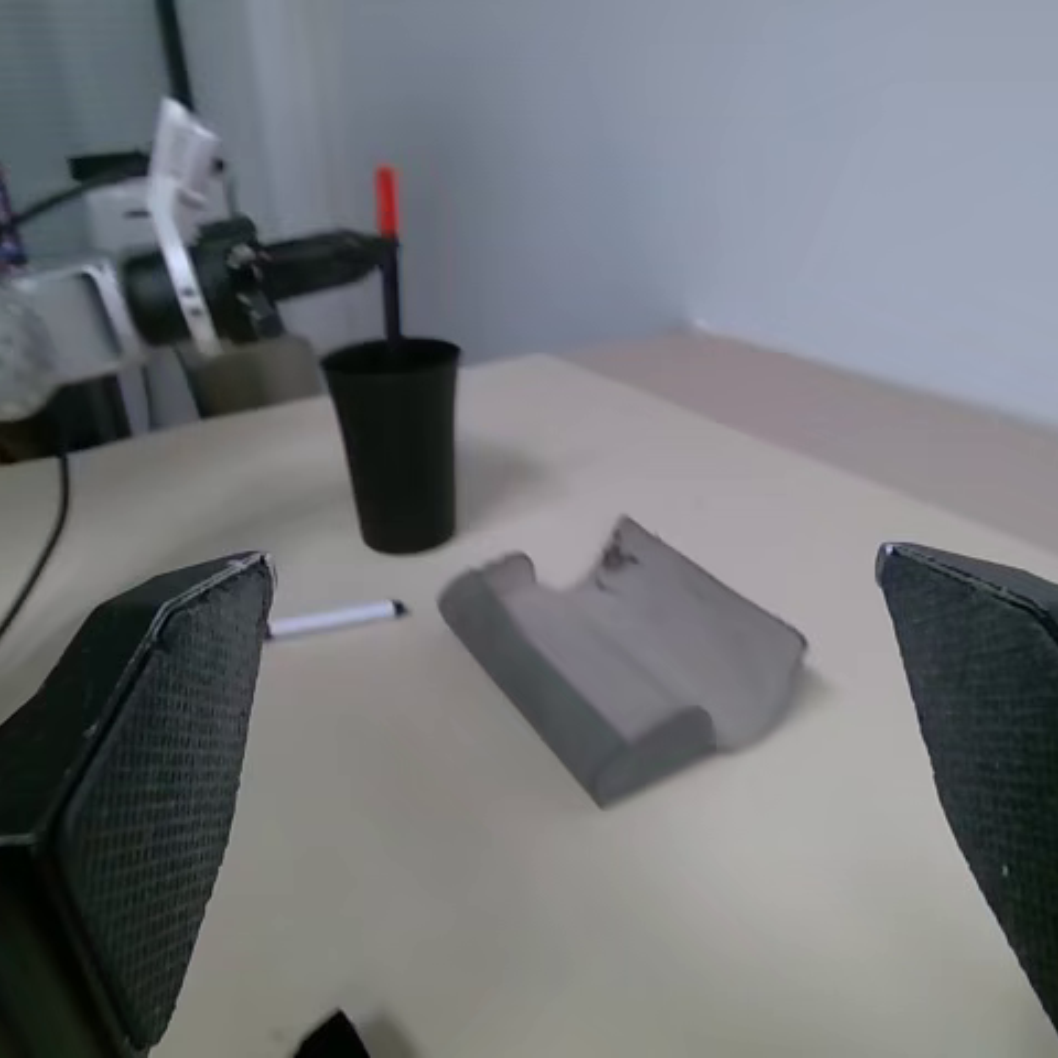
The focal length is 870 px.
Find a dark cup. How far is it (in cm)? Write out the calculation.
Position in the image: (395, 501)
Edges: (344, 447), (452, 447)
Span in pixels = 452 - 344 = 108 px
Physical span ~ 6.3 cm
Distance from the camera = focal length * physical span / span in pixels = 870 * 6.3 / 108 = 50.8 cm
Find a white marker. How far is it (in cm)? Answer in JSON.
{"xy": [380, 611], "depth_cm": 46.9}
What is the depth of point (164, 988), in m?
0.069
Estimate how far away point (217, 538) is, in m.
0.555
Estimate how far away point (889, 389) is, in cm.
77.2
